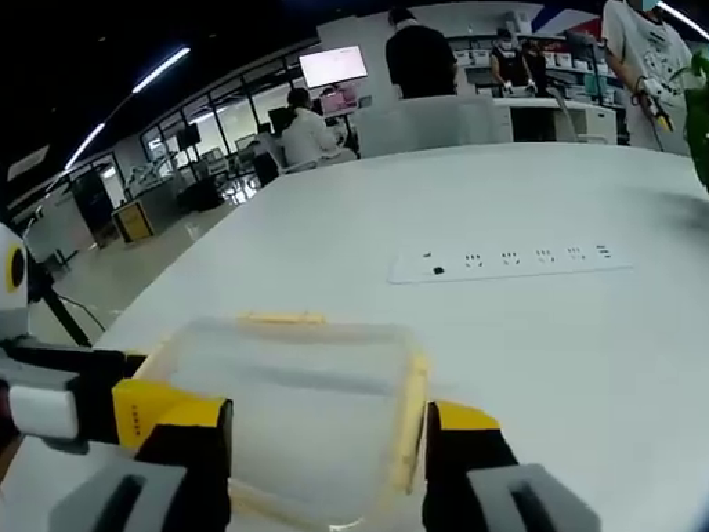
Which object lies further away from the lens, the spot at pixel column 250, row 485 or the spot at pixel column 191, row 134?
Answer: the spot at pixel column 191, row 134
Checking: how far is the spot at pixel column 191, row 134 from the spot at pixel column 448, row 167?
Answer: 4203 mm
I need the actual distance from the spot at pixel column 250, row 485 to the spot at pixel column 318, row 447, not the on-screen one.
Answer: About 54 mm, straight-line.
